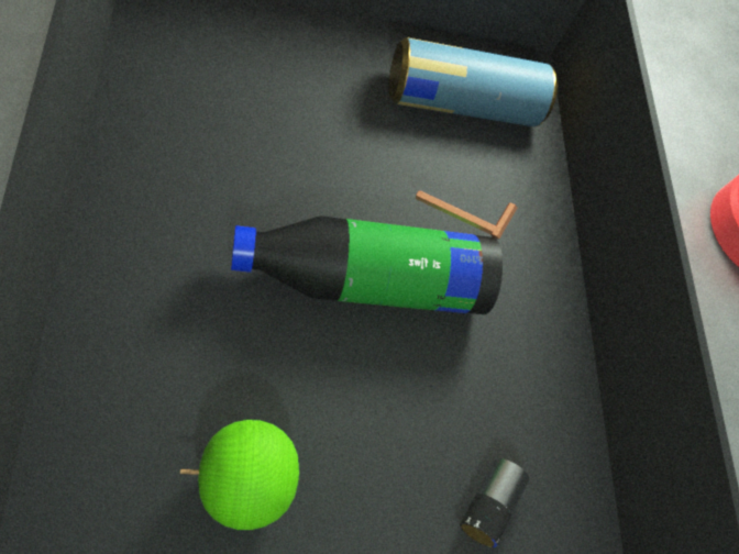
camera-to-surface at <649, 483> distance:
18.1 inches
the bottle near <376, 263> depth from viewpoint:
18.5 inches
depth to the can near <471, 82>:
22.5 inches
closest between the surface at <714, 143> and the battery near <495, 502>:
The battery near <495, 502>
the surface at <487, 505> observed depth:
17.7 inches
farther target (the hex key near <470, 219>, the surface at <651, 3>):
The surface at <651, 3>
the surface at <118, 292> camera depth:
18.8 inches
